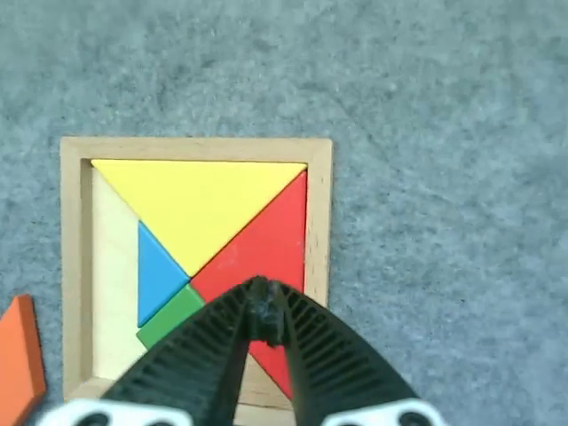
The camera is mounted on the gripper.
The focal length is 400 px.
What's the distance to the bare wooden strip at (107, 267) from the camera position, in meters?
0.185
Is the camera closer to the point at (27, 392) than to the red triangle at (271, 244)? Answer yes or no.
No
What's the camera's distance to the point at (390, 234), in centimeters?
16.2
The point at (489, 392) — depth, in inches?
6.2
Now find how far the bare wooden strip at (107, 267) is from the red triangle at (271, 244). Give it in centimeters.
8.1
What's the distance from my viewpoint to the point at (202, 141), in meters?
0.166
